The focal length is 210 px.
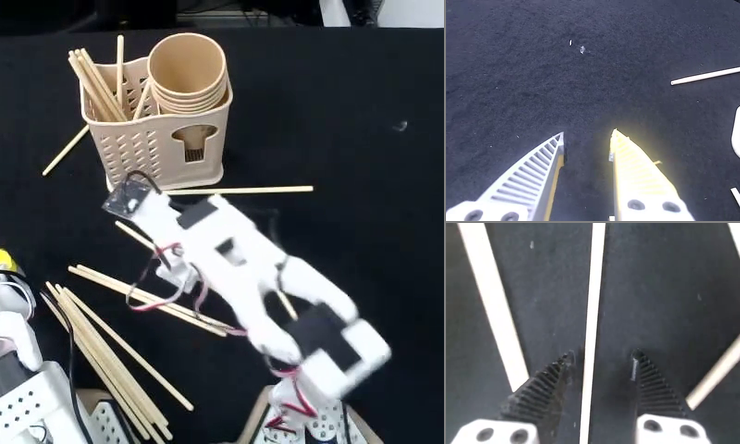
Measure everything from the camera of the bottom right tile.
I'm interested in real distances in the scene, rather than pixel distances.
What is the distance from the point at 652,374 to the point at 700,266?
0.065m

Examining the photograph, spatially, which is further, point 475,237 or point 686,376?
point 686,376

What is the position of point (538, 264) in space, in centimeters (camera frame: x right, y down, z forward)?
(-2.8, -3.6, 11.4)

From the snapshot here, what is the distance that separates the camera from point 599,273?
11.5 cm

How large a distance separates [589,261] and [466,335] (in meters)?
0.088

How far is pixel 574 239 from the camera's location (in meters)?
0.109

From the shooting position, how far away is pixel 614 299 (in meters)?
0.121

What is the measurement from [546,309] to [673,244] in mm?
78

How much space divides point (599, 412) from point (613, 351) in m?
0.048

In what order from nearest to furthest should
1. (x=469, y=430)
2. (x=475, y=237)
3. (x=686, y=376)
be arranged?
(x=469, y=430) < (x=475, y=237) < (x=686, y=376)

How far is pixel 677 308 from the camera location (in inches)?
4.83

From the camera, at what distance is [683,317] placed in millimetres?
125

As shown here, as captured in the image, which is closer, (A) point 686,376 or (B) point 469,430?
(B) point 469,430

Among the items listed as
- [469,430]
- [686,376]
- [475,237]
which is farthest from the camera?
[686,376]

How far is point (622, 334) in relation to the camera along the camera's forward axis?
129 mm

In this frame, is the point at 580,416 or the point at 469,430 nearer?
the point at 469,430

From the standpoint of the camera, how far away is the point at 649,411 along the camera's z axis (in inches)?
3.37

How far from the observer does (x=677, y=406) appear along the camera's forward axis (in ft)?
0.286

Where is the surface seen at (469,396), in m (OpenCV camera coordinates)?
(-0.084, 0.046, 0.145)

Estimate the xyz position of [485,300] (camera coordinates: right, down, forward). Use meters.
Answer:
(-0.060, -0.018, 0.121)

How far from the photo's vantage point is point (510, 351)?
13.2 cm

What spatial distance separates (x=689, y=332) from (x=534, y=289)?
96mm

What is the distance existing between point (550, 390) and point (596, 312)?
0.051 meters
